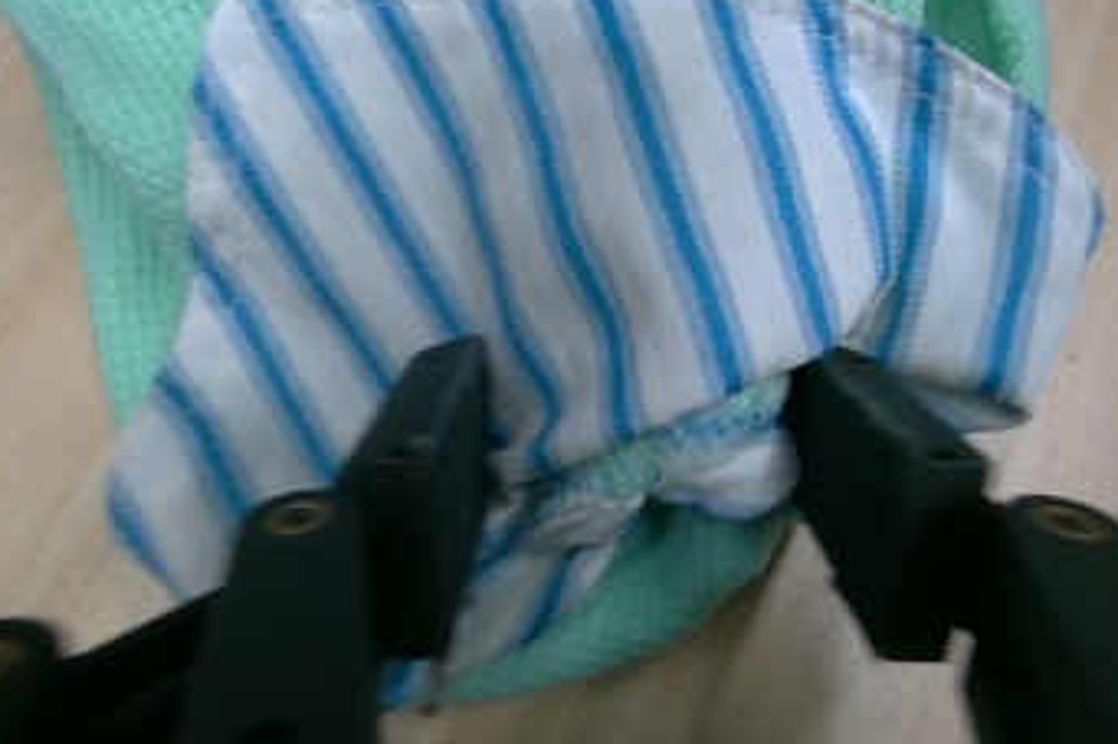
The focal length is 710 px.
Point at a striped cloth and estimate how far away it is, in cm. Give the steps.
Position in the image: (627, 162)
Edge pixels: (192, 230), (1026, 406)
Span in pixels = sqrt((1026 - 192)^2 + (406 - 230)^2) = 852 px
True span: about 11.0 cm
Depth = focal length * true span / span in pixels = 710 * 11.0 / 852 = 9.2 cm
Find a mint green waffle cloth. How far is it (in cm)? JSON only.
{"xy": [106, 14], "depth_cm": 9.9}
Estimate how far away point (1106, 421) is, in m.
0.113
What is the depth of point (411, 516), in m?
0.067
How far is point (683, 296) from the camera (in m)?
0.084
